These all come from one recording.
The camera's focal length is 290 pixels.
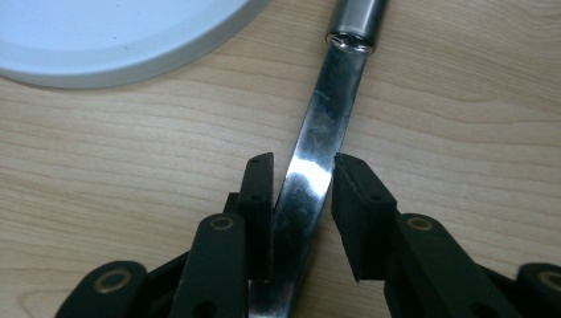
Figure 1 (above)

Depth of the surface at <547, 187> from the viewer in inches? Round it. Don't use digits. five inches
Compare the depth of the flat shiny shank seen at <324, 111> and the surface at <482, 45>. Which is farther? the surface at <482, 45>
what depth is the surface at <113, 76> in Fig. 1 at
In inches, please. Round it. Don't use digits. five inches
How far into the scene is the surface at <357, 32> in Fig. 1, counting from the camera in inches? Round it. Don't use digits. four inches
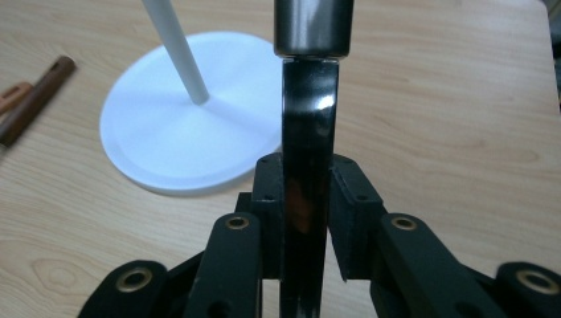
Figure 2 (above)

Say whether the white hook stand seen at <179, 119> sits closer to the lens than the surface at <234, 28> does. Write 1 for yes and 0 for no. 1
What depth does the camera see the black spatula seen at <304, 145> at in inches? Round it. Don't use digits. three inches
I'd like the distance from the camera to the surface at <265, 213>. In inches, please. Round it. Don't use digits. three inches
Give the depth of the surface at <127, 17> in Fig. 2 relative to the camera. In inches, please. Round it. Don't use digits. sixteen inches
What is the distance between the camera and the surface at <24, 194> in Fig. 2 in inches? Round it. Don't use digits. eleven inches
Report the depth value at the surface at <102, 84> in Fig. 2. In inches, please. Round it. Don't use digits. thirteen inches
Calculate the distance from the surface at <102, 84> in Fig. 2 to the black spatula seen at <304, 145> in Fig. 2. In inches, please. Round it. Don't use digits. thirteen inches
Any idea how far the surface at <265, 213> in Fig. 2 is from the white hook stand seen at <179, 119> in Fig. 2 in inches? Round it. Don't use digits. nine inches
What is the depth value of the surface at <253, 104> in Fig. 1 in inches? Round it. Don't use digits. five inches
